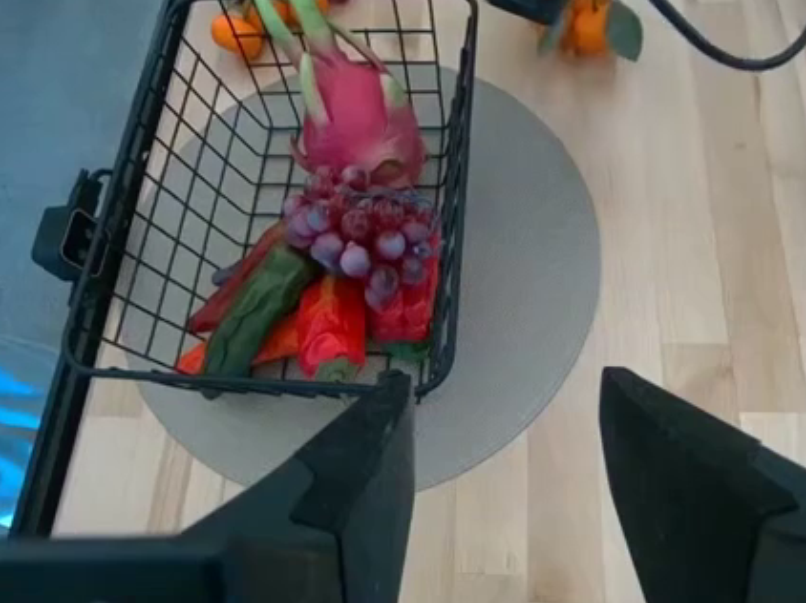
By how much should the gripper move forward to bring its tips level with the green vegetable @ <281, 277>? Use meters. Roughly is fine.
0.28m
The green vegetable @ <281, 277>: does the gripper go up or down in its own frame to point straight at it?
Down
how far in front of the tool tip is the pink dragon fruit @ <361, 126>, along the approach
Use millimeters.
338mm
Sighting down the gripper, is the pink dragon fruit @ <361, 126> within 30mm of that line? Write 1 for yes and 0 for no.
0
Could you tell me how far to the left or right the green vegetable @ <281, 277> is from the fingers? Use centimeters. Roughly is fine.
Left by 11cm
